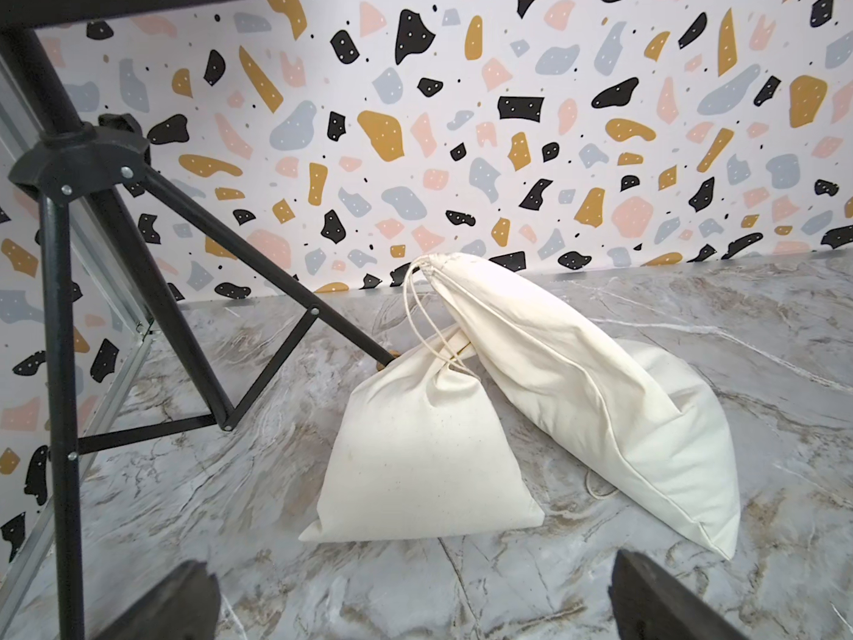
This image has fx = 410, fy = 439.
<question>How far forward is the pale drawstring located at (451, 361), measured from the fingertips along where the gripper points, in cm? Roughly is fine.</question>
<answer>roughly 21 centimetres</answer>
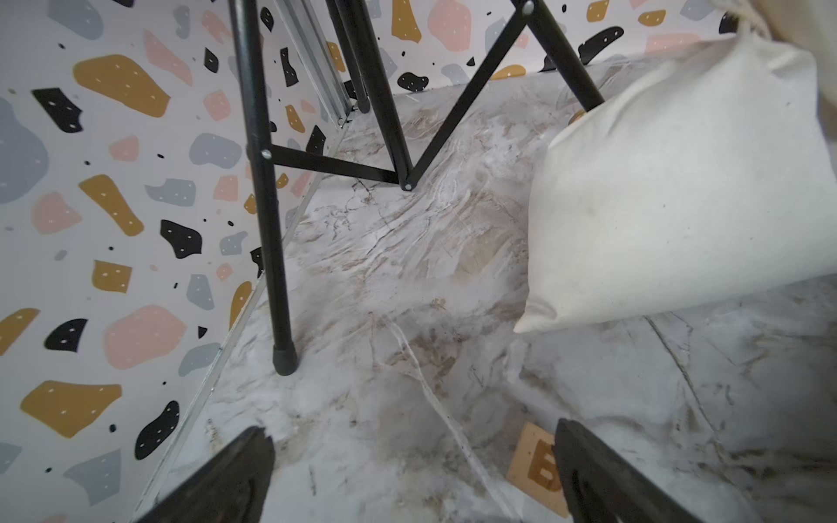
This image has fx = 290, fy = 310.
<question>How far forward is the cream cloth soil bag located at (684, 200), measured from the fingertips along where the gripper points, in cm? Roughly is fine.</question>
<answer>roughly 6 centimetres</answer>
